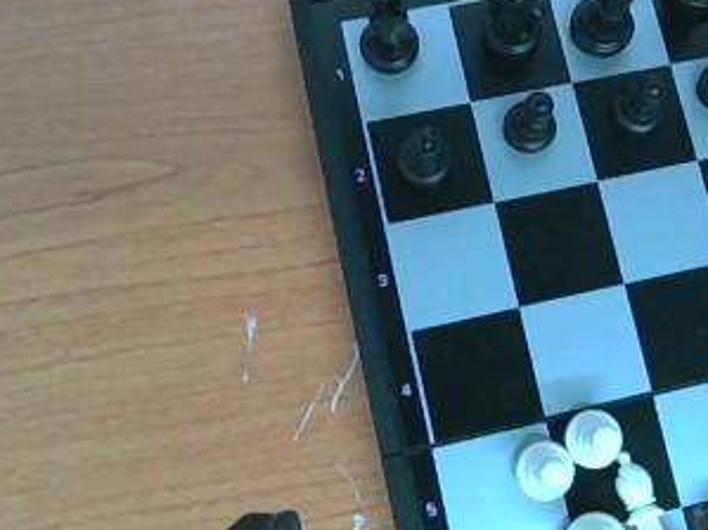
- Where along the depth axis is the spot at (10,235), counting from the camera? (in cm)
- Around 29.2 cm
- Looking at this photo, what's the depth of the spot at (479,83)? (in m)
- Around 0.275 m
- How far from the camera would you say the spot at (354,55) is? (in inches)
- Around 11.0 in
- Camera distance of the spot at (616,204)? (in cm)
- Around 26.5 cm
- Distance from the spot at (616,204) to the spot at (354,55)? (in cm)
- Around 9.0 cm
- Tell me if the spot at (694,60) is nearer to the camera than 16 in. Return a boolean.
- True
